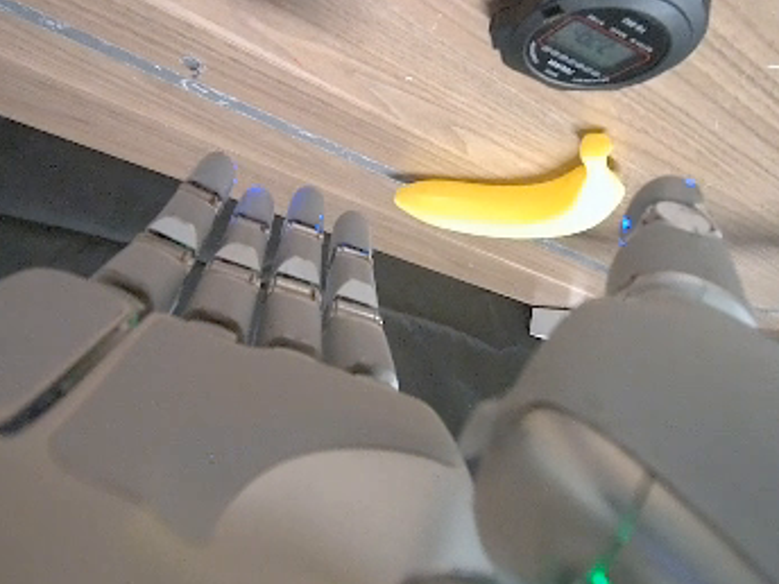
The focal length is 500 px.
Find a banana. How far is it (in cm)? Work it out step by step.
Pixel: (558, 207)
Edge pixels: (432, 225), (615, 174)
Size in the image = sqrt((615 - 432)^2 + (225 - 174)^2) = 190 px
Physical size: about 12.9 cm
Distance from the camera = focal length * physical size / size in the image = 500 * 12.9 / 190 = 33.9 cm
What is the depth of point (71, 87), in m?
0.38
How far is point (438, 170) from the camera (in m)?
0.37
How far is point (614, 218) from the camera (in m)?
0.38
